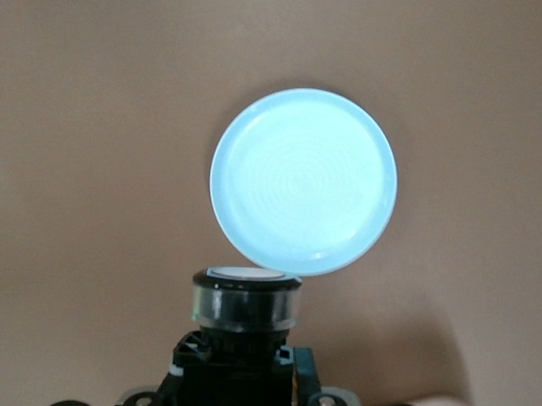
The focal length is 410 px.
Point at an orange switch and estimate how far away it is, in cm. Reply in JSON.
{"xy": [244, 308], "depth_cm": 12.5}
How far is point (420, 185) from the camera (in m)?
0.419
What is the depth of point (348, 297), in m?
0.452
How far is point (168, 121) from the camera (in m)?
0.407
